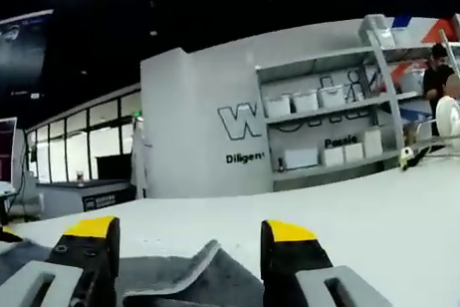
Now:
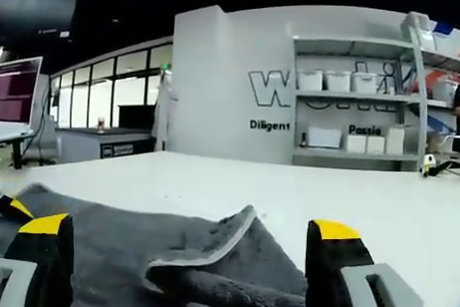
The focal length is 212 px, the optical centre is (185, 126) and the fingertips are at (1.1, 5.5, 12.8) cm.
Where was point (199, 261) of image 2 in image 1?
[167, 290]
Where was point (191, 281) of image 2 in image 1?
out of view
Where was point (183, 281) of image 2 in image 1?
out of view
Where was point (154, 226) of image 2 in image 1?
[133, 267]
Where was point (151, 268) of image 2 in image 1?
[125, 298]
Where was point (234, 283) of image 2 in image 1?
[196, 305]
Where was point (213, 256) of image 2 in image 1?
[180, 285]
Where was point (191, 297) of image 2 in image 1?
out of view
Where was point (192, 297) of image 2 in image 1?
out of view
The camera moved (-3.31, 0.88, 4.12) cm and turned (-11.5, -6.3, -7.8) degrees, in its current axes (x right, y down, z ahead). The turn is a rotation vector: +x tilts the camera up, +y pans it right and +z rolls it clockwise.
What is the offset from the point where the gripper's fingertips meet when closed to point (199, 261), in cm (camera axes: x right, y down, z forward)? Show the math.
In image 1: (167, 290)
Lens distortion: too large to triangulate
Estimated depth ≈ 16.5 cm
Right of the camera ≈ 1.3 cm
Down from the camera ≈ 12.4 cm
From the fingertips = (right, down, depth) - fingertips = (1.3, 12.4, 16.5) - (1.1, 5.5, 12.8) = (0.2, 6.9, 3.7) cm
If I closed now, would that point be between the fingertips? no
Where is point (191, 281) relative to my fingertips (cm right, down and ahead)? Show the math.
In image 1: out of view, so can't triangulate
Estimated depth ≈ 14.4 cm
Right of the camera ≈ 0.5 cm
Down from the camera ≈ 13.2 cm
From the fingertips = (right, down, depth) - fingertips = (0.5, 13.2, 14.4) - (1.1, 5.5, 12.8) = (-0.6, 7.7, 1.6) cm
If I closed now, would that point be between the fingertips? no
